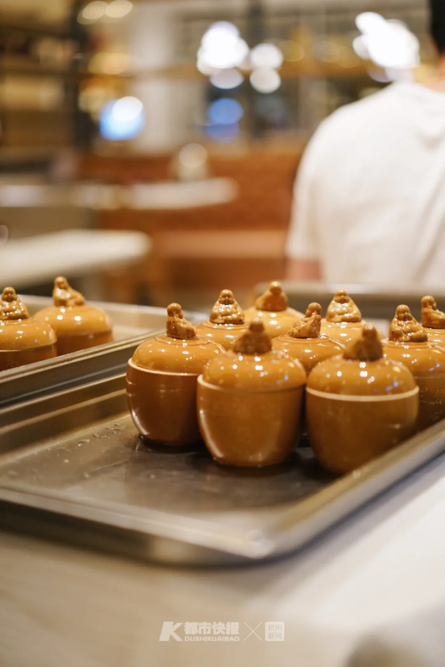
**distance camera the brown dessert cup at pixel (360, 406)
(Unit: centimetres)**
90.1 centimetres.

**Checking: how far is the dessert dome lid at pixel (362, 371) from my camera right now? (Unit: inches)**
35.7 inches.

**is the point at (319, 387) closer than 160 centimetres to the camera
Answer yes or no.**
Yes.

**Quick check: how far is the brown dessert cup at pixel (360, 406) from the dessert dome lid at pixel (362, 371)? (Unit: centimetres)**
2.5 centimetres.

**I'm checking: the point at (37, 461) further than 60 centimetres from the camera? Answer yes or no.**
Yes.

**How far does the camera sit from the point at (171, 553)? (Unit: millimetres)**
812 millimetres.

